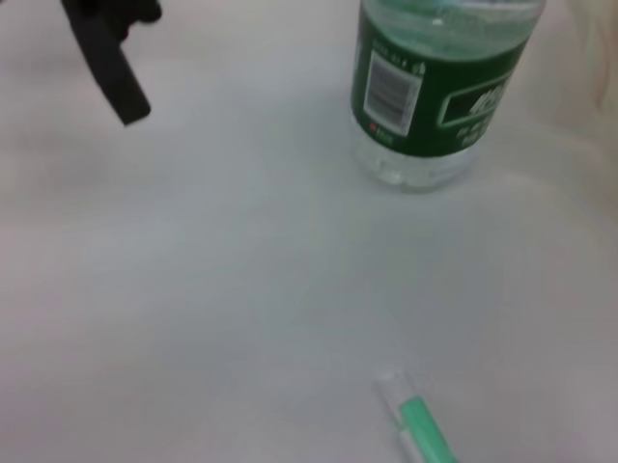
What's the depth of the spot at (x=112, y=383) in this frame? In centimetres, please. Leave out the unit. 21.6
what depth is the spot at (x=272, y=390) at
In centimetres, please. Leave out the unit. 21.6
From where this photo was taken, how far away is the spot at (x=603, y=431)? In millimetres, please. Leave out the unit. 212
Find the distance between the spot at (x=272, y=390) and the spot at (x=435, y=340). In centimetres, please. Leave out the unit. 6.5
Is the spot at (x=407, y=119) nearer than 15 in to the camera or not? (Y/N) Y
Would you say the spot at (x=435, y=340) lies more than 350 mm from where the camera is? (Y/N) N
